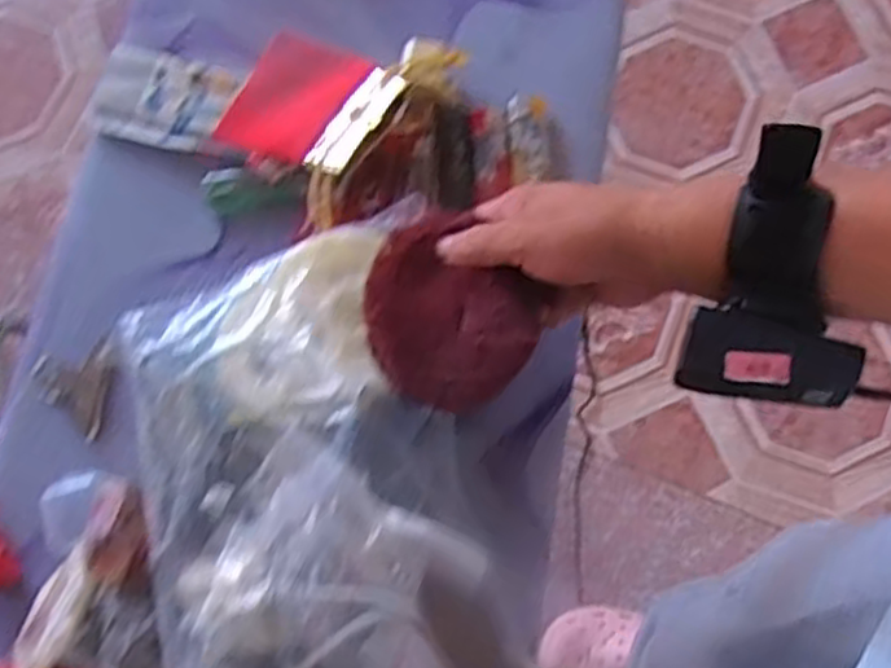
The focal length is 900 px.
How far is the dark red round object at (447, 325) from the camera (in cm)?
42.5
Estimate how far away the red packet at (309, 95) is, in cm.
49.8
